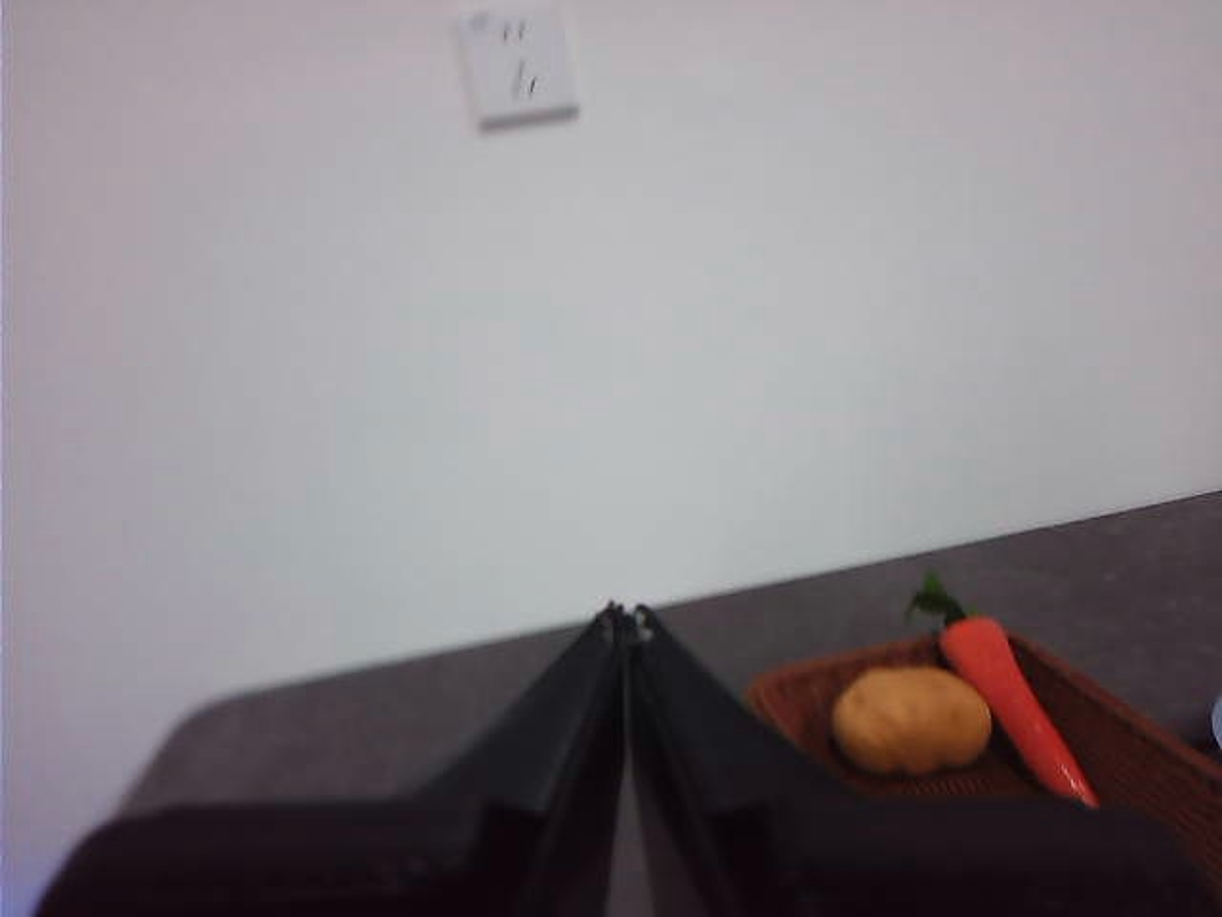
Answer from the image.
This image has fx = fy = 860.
**Seen through the front of a slide of this image, which side holds the brown wicker basket at [1138, 768], right or left?
[A] right
[B] left**
A

**Which half of the photo, right or left, would you crop off to keep the part of the brown wicker basket at [1138, 768]?
[A] left
[B] right**
A

**Were the photo reflected across its horizontal midline, where would the yellow-orange oval fruit at [913, 721] end up, right or left?
[A] right
[B] left**
A

